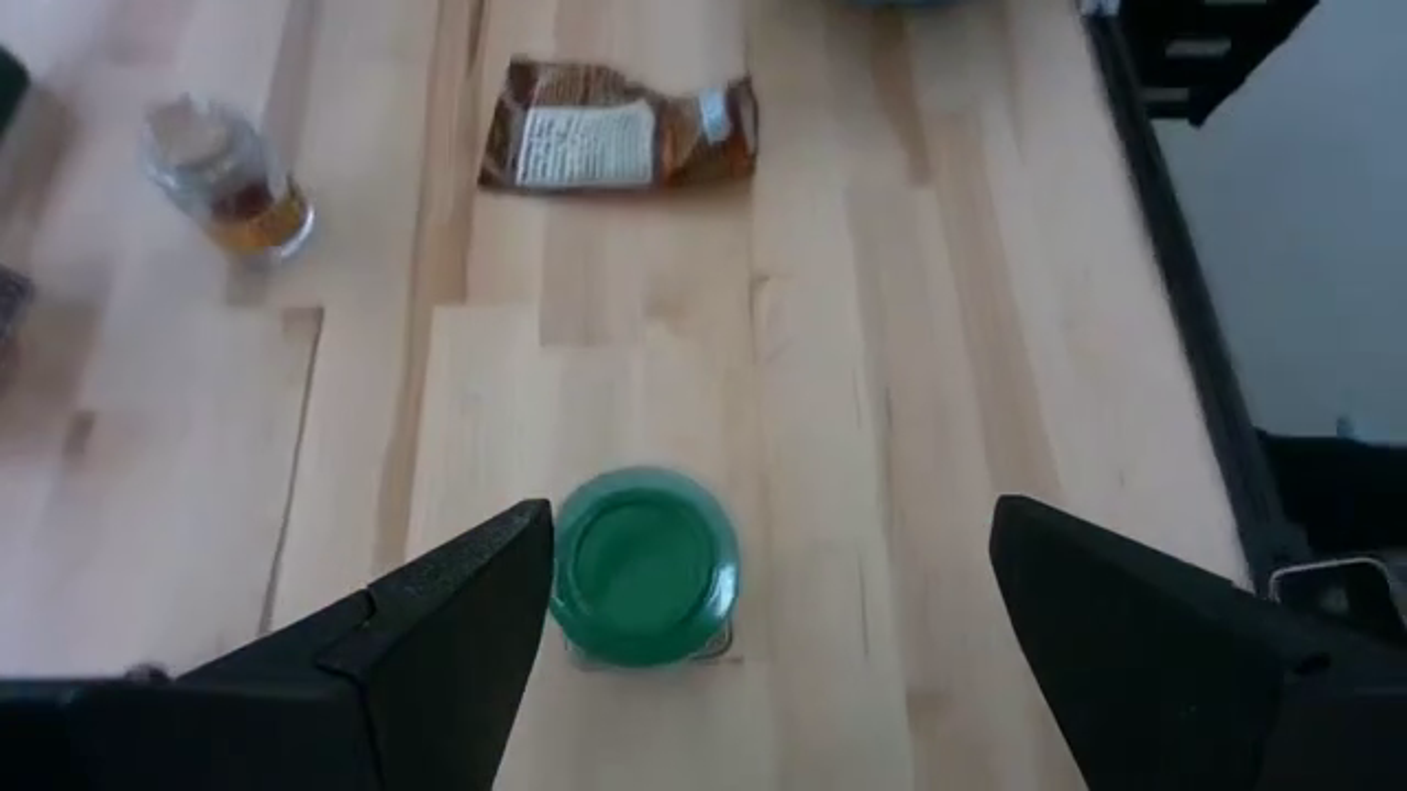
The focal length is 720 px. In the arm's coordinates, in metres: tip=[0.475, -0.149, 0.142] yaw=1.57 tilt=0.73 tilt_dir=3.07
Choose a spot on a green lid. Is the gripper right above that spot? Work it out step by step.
Green lid: at (647, 546)
Going straight down, the gripper lands at: (743, 575)
Gap right in the picture ≈ -0.021 m
Gap up in the picture ≈ 0.006 m
Picture right, in the arm's axes = (cos(yaw), sin(yaw)) = (cos(1.57), sin(1.57)) = (0.001, 1.000)
Picture up, in the arm's axes = (-sin(yaw), cos(yaw)) = (-1.000, 0.001)
Move = gap right · picture right + gap up · picture up = -0.021 · (0.001, 1.000) + 0.006 · (-1.000, 0.001) = (-0.006, -0.021) m
New position = tip + move = (0.475, -0.149) + (-0.006, -0.021) = (0.469, -0.170) m
Length of the move = √((-0.006)² + (-0.021)²) = 0.022 m
Lined up (within 0.02 m)? 0.022 ≥ 0.02, so no
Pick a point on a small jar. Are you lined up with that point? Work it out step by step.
Small jar: at (212, 163)
Going straight down, the gripper lands at: (743, 575)
Gap right in the picture ≈ -0.183 m
Gap up in the picture ≈ 0.150 m
Picture right, in the arm's axes = (cos(yaw), sin(yaw)) = (cos(1.57), sin(1.57)) = (0.001, 1.000)
Picture up, in the arm's axes = (-sin(yaw), cos(yaw)) = (-1.000, 0.001)
Move = gap right · picture right + gap up · picture up = -0.183 · (0.001, 1.000) + 0.150 · (-1.000, 0.001) = (-0.150, -0.183) m
New position = tip + move = (0.475, -0.149) + (-0.150, -0.183) = (0.325, -0.332) m
Length of the move = √((-0.150)² + (-0.183)²) = 0.237 m
Lined up (within 0.02 m)? 0.237 ≥ 0.02, so no
